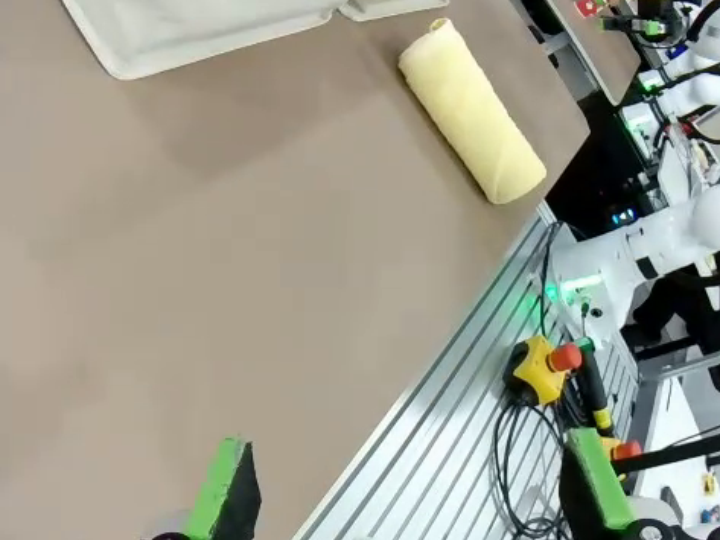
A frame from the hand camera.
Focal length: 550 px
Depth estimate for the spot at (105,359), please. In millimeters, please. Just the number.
296
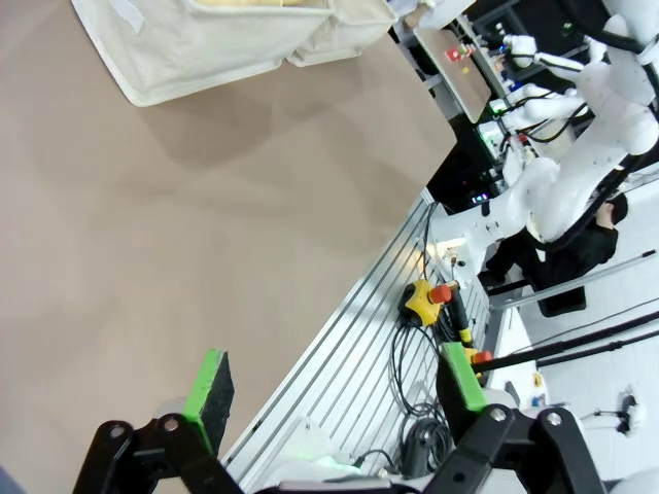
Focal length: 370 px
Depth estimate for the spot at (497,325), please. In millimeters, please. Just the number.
1142
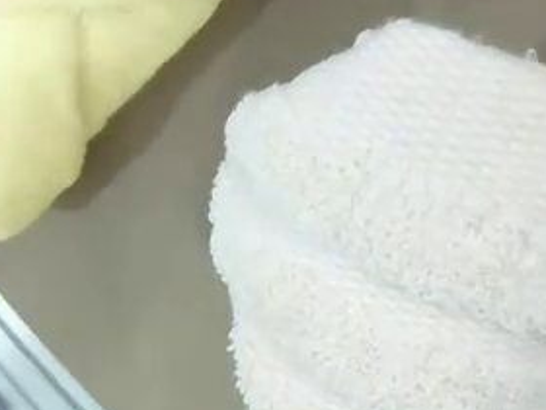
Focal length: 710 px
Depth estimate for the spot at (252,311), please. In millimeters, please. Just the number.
105
